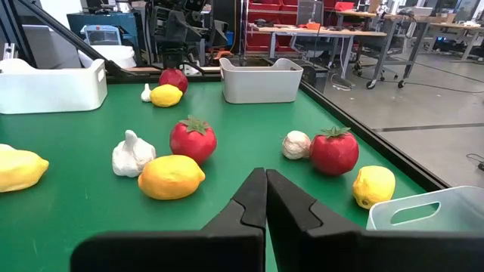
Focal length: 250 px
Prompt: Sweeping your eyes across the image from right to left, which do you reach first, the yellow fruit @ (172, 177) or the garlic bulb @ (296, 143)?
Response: the garlic bulb

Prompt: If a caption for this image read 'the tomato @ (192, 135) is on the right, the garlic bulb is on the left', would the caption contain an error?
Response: yes

